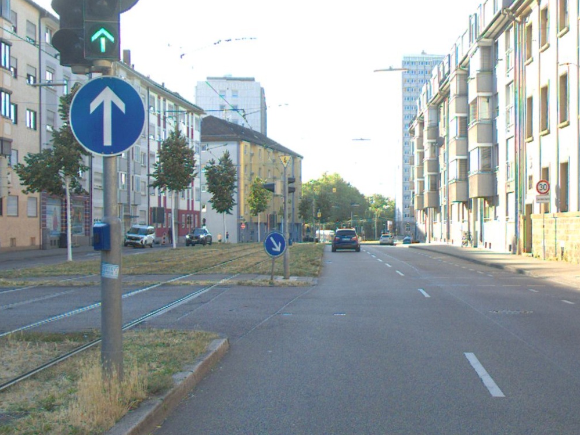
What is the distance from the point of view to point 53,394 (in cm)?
806

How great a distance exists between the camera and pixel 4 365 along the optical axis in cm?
1054

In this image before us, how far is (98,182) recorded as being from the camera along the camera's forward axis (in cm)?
8024

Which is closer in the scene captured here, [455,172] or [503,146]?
[503,146]

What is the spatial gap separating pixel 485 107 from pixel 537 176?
15.5 meters

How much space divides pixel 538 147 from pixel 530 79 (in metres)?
3.90

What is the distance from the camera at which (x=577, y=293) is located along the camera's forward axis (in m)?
22.2

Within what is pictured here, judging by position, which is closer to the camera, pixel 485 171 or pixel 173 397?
pixel 173 397

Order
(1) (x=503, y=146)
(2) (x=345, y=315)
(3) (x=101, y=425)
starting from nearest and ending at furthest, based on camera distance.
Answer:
(3) (x=101, y=425) → (2) (x=345, y=315) → (1) (x=503, y=146)

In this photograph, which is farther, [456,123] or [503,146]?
[456,123]

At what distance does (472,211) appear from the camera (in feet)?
199

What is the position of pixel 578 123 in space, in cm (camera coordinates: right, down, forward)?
(1093, -338, 3490)

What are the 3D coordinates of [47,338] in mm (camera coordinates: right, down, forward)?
(-3226, 1548, 12769)

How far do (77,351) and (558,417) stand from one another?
617 centimetres

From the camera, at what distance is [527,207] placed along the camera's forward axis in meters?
44.3

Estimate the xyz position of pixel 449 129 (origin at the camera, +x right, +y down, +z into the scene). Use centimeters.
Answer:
(1251, -657, 7293)

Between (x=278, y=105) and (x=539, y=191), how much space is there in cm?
1161

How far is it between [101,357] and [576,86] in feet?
92.9

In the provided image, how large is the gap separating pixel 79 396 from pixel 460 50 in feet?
202

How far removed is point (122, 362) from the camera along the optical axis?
970 cm

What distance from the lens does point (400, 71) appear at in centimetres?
4254

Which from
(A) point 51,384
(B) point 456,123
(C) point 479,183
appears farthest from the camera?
(B) point 456,123

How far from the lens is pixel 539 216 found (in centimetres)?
4089
